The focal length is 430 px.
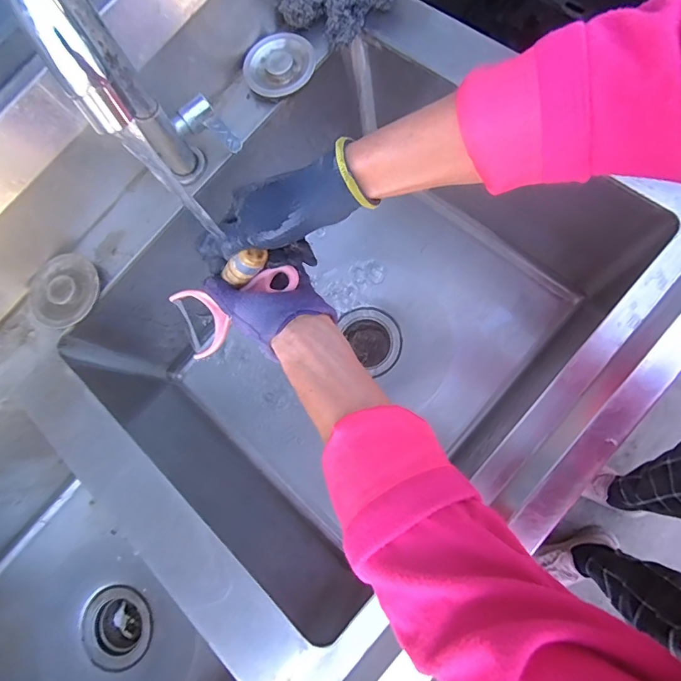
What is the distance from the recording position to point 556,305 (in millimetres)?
631

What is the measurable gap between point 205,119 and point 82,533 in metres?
0.639

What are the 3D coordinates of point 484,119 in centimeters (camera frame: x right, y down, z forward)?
(9.0, -13.8, 26.8)

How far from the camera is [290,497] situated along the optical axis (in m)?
0.613

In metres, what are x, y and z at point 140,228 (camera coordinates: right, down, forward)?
(-0.228, -0.128, 0.489)

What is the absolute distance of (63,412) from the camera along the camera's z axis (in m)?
0.456

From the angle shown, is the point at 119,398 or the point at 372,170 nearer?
the point at 372,170

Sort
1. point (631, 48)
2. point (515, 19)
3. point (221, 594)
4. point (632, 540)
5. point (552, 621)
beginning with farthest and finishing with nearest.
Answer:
1. point (632, 540)
2. point (515, 19)
3. point (221, 594)
4. point (631, 48)
5. point (552, 621)

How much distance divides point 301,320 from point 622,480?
88.1cm

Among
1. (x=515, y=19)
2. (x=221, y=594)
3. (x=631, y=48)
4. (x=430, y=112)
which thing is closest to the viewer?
(x=631, y=48)

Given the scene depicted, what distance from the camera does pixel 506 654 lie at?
185 millimetres

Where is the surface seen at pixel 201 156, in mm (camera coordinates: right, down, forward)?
(-161, -214, 497)

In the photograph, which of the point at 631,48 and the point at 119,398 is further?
the point at 119,398

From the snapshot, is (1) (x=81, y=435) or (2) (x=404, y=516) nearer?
(2) (x=404, y=516)

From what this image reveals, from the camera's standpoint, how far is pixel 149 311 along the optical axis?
0.562m

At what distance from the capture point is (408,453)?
27.6 centimetres

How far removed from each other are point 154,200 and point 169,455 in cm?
28.8

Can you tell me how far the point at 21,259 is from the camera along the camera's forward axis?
1.556ft

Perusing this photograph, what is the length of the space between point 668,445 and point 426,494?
41.70 inches

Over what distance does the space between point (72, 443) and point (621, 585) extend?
915 millimetres

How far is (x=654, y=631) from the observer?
60.6cm

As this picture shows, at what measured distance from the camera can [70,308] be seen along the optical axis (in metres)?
0.468

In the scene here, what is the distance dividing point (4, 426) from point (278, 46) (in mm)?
545
